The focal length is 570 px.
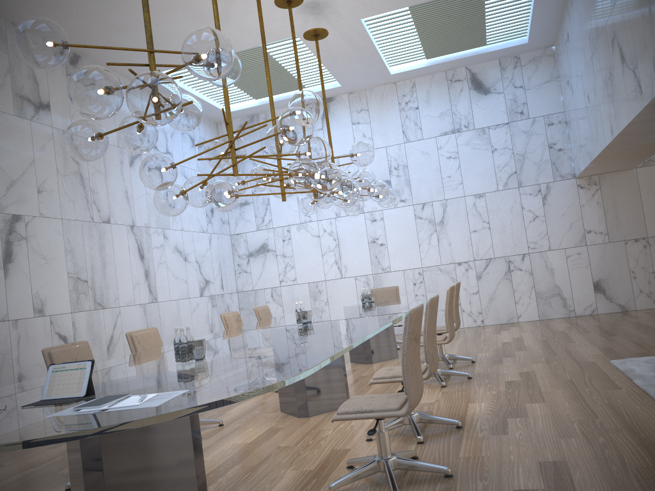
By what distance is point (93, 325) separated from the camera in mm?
7808

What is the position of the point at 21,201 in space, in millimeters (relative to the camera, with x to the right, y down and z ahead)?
(-3731, -542, 6914)

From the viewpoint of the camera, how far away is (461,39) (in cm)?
995

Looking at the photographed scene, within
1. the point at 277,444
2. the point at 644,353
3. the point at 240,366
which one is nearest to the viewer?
the point at 240,366

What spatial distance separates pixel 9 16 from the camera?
7052 millimetres

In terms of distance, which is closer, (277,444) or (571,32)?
(277,444)

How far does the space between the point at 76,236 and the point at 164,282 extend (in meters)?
2.14

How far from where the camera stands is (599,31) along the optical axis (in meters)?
6.98

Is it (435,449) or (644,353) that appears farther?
(644,353)

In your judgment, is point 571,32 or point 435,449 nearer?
point 435,449

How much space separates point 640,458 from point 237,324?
493cm

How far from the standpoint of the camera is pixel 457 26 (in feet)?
30.7

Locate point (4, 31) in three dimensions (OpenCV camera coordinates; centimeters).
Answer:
(-401, -266, 705)

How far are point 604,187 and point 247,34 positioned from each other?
678 cm

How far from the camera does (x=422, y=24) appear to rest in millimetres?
9106

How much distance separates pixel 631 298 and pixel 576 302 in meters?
0.92

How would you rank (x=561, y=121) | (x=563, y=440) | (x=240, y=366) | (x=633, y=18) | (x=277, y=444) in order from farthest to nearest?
(x=561, y=121)
(x=633, y=18)
(x=277, y=444)
(x=563, y=440)
(x=240, y=366)

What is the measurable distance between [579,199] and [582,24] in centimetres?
350

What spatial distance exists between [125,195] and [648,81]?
284 inches

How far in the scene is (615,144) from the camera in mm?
7465

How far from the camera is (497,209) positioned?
1075 centimetres

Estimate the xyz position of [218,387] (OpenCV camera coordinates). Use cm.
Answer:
(-45, 58, 232)

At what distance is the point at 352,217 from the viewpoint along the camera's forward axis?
11.6m
